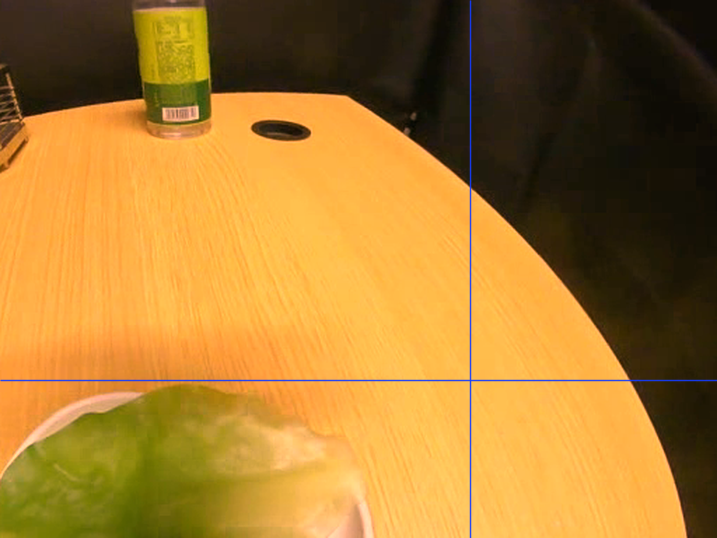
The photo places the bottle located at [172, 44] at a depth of 13 inches.
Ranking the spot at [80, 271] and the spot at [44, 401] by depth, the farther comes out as the spot at [80, 271].
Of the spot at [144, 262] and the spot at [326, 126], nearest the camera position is the spot at [144, 262].
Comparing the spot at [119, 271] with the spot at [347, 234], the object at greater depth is the spot at [347, 234].
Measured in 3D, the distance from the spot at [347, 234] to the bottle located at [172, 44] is 9 inches.
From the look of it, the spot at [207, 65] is 15 inches from the camera.
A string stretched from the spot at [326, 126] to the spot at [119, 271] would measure 12 inches.
